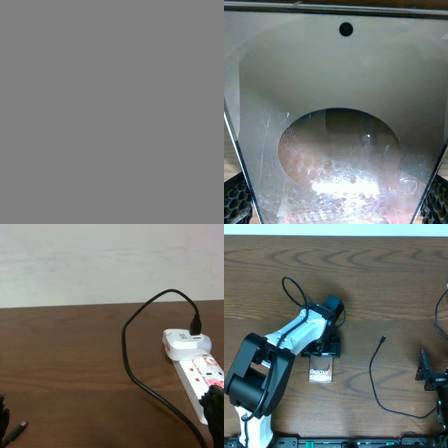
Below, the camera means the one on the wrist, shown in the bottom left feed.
Measured from the fingertips, the socket at (x=204, y=373) is 10.0 in away.
Horizontally, the white adapter at (x=186, y=342) is offset from the gripper to the right.
The z-distance from the camera to the white adapter at (x=186, y=342) is 12.5 in.
